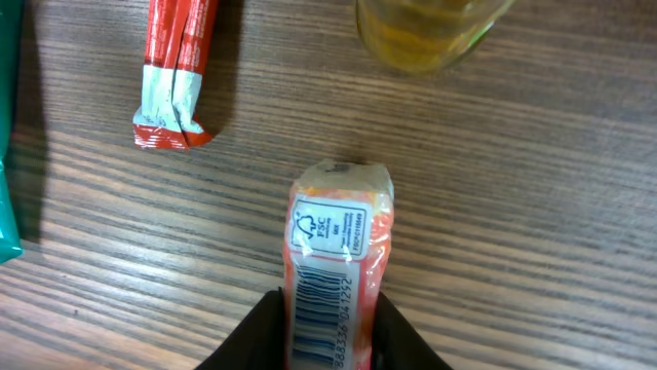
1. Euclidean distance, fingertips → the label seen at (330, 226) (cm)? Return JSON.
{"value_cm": 3.2}
